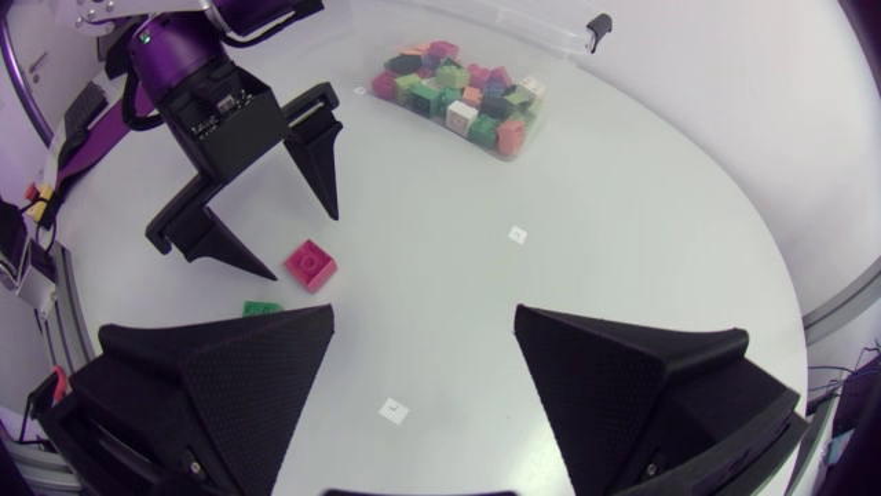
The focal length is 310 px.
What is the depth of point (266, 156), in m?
0.33
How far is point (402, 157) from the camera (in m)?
0.34
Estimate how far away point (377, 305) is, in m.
0.25
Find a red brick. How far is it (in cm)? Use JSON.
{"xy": [311, 263], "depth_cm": 25.2}
